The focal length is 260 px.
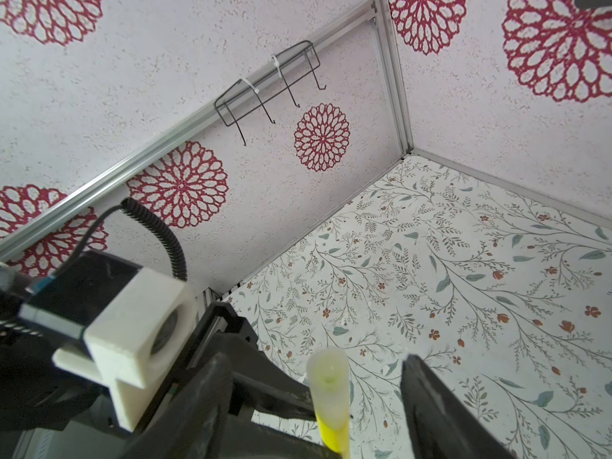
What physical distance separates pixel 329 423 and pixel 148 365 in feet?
0.247

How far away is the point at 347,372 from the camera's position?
0.321ft

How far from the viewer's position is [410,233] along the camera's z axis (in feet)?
1.877

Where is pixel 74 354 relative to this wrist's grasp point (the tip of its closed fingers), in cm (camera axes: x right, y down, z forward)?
(-9.5, -0.2, 1.2)

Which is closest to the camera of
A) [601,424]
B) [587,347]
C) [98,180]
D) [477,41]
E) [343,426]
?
[343,426]

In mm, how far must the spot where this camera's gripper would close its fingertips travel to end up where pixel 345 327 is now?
433

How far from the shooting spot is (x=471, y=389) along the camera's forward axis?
1.172 ft

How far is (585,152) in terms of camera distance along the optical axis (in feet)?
1.327

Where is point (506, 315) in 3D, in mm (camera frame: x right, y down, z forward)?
(315, 126, 392)

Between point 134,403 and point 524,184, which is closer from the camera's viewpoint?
point 134,403

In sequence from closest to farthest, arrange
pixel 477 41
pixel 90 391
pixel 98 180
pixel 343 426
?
pixel 343 426 → pixel 90 391 → pixel 477 41 → pixel 98 180

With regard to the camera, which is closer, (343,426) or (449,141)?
(343,426)

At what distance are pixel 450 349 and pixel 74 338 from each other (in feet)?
1.501

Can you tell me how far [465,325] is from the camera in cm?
41.0

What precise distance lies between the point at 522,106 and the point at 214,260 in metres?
0.775

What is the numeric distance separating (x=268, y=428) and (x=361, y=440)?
0.330 meters

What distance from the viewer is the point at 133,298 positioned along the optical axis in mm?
100

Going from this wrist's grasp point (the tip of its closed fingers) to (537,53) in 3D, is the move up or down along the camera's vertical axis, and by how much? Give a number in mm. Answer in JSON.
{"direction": "up", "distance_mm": 311}

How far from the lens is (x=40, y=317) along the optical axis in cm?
9.2

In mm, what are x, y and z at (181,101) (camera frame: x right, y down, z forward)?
(-255, -248, 537)

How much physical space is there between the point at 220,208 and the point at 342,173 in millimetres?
364

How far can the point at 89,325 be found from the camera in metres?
0.092

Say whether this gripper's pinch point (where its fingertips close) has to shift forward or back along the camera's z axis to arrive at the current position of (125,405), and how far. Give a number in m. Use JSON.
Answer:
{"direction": "forward", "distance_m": 0.025}

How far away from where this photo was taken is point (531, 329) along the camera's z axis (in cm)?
36.6

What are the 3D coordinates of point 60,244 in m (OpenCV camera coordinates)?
(-0.522, 0.029, 0.572)

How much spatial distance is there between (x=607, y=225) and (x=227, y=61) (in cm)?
75.1

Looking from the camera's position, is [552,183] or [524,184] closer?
[552,183]
